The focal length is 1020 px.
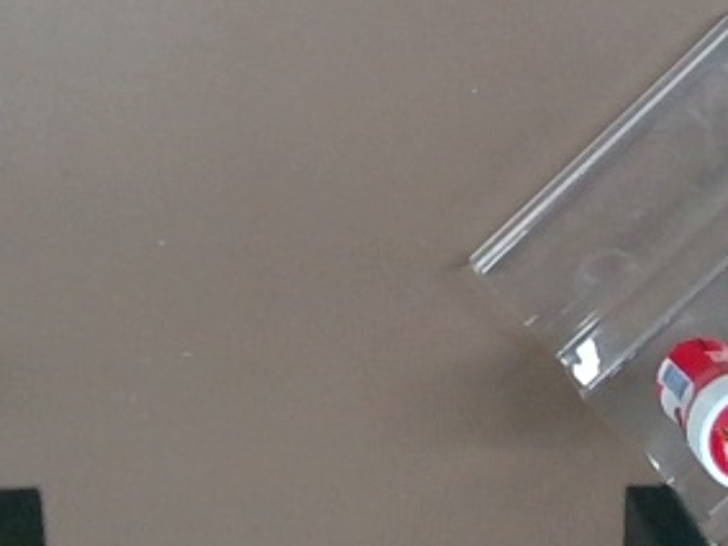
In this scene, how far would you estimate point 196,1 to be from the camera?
1.925 ft

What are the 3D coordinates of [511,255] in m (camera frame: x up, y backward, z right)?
(0.011, -0.608, 0.088)

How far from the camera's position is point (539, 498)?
2.107 ft

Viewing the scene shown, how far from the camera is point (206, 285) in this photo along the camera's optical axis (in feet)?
2.043

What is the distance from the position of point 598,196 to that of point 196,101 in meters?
0.245

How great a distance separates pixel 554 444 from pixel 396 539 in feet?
0.375

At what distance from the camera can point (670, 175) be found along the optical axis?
1.951 feet

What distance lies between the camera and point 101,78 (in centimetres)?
59.9

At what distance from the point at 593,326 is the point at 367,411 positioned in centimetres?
14.6

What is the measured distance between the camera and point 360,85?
59.4 cm

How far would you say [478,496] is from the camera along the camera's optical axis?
64.3cm

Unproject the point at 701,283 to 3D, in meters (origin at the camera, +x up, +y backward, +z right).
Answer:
(-0.006, -0.603, 0.201)

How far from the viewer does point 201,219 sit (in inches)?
24.20

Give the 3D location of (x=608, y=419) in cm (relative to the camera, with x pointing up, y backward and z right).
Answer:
(-8.7, -62.1, 14.7)

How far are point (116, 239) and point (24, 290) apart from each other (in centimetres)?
6.4

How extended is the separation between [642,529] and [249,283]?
50.1 centimetres

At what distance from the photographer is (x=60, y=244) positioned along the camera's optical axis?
0.622 m

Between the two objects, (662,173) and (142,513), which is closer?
(662,173)

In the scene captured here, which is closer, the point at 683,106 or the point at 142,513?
the point at 683,106

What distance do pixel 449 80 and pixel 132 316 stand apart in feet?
0.783

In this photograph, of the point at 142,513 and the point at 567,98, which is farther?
the point at 142,513
